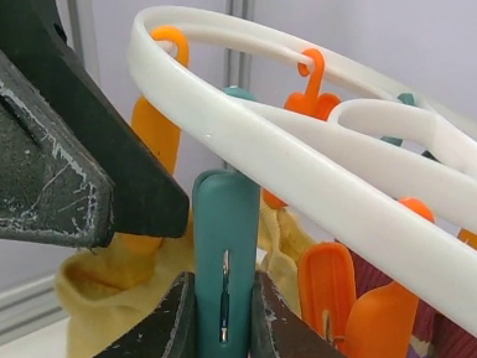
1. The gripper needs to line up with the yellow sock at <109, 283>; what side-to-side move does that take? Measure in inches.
1.5 inches left.
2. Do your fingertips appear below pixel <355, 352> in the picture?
No.
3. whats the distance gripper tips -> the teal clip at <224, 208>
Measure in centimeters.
Approximately 4.2 centimeters.
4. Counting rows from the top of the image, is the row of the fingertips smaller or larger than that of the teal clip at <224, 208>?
Larger.
